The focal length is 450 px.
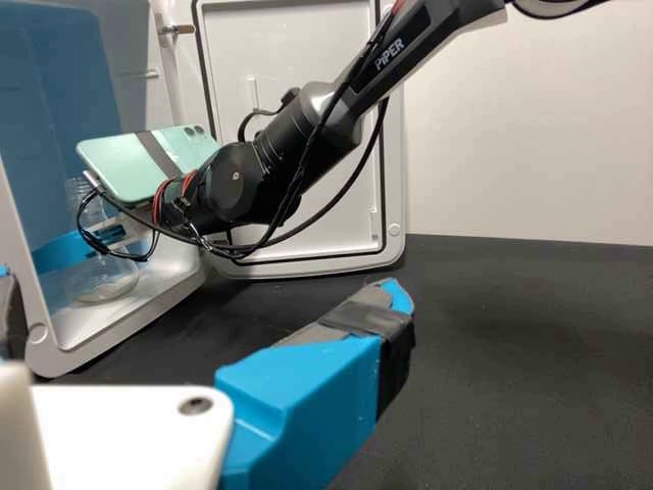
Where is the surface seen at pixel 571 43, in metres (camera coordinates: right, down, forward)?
(0.331, -0.272, 0.619)

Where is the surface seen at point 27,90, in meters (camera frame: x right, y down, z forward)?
(-0.382, -0.201, 0.595)

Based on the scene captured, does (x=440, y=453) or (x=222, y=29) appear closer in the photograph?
(x=440, y=453)

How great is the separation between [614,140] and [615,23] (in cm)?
14.9

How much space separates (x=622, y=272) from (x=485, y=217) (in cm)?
20.6

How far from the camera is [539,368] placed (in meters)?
0.410

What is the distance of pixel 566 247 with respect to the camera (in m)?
0.674

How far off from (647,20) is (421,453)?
609 millimetres

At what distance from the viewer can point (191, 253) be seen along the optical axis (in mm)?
614

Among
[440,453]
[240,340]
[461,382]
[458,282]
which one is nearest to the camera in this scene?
[440,453]

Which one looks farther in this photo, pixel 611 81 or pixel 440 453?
pixel 611 81

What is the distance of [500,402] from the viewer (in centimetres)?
37.0

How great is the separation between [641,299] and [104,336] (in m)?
0.577

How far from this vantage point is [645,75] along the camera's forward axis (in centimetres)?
60.6

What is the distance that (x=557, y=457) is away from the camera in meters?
0.315

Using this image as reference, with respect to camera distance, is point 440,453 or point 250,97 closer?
point 440,453

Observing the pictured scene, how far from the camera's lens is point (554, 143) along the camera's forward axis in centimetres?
66.6

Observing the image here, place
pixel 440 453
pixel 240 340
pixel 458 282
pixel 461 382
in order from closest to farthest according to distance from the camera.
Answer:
1. pixel 440 453
2. pixel 461 382
3. pixel 240 340
4. pixel 458 282

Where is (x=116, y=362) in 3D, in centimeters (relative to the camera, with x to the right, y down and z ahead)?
(-20.9, 11.7, 46.5)

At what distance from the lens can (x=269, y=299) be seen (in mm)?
579

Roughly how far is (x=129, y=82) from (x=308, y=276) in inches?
13.11

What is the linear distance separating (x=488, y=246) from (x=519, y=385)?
343mm

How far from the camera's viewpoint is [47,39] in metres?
0.585
